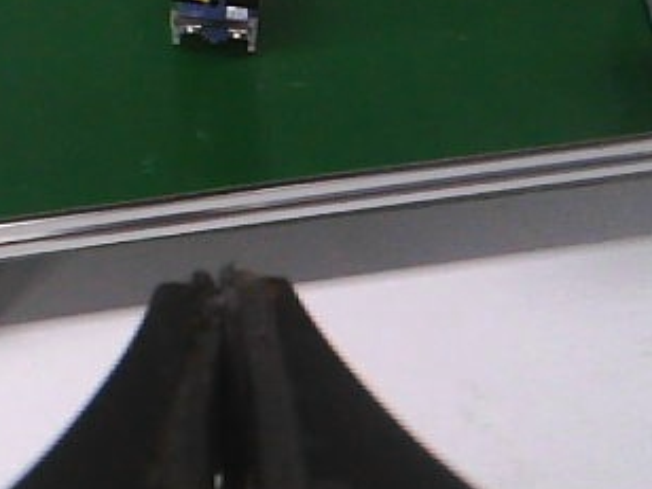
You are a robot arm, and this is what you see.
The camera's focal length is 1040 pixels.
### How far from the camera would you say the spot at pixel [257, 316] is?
Depth: 10.8 centimeters.

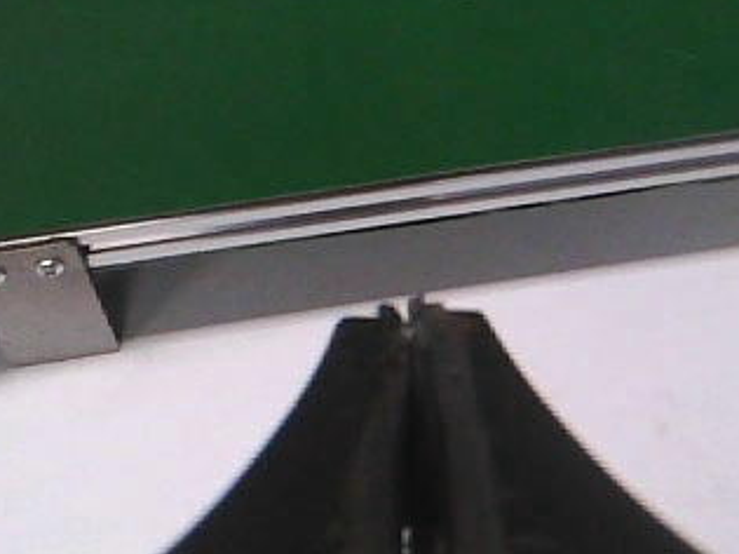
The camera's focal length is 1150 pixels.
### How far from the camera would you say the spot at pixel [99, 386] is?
Depth: 37.2 centimeters.

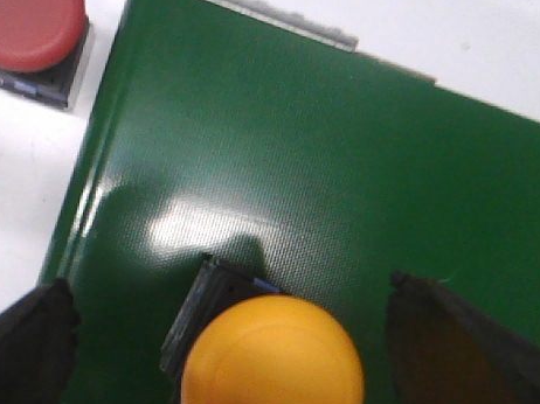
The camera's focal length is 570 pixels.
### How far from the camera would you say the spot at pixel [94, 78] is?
Depth: 24.3 centimeters.

